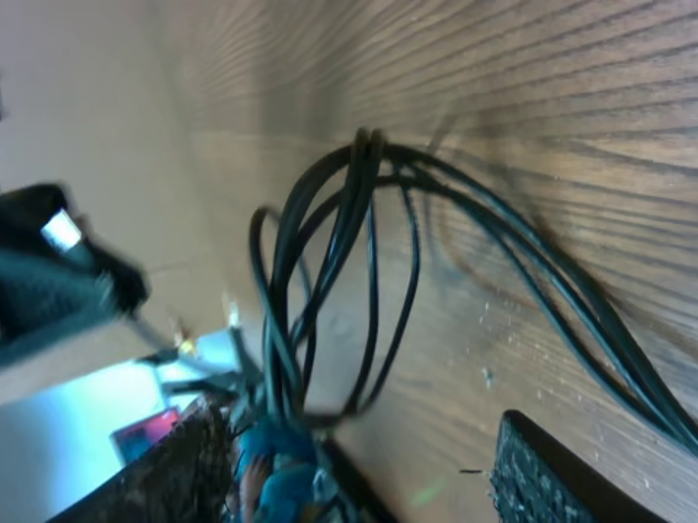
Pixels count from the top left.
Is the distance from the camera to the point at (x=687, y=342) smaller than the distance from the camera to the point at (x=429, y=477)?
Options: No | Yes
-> Yes
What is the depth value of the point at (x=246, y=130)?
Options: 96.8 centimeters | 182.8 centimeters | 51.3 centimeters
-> 51.3 centimeters
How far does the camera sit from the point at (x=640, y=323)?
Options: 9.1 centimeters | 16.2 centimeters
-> 16.2 centimeters
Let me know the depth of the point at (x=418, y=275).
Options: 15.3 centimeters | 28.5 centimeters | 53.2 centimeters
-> 28.5 centimeters
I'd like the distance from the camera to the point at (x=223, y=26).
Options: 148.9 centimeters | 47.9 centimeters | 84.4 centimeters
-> 47.9 centimeters
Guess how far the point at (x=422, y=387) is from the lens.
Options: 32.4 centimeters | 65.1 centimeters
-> 32.4 centimeters
